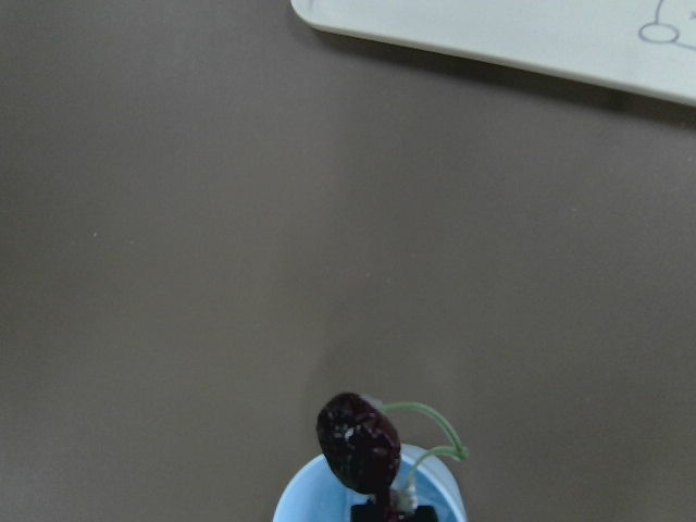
In this image, the depth of pixel x=125, y=23 is roughly 396 millimeters.
Between pixel x=91, y=287 and pixel x=227, y=472, the greater distance from the camera belongs to pixel x=91, y=287.
Of pixel x=25, y=426 and pixel x=314, y=494, the camera is closer to pixel x=314, y=494.
In this image, the depth of pixel x=484, y=99 is roughly 296 millimeters.
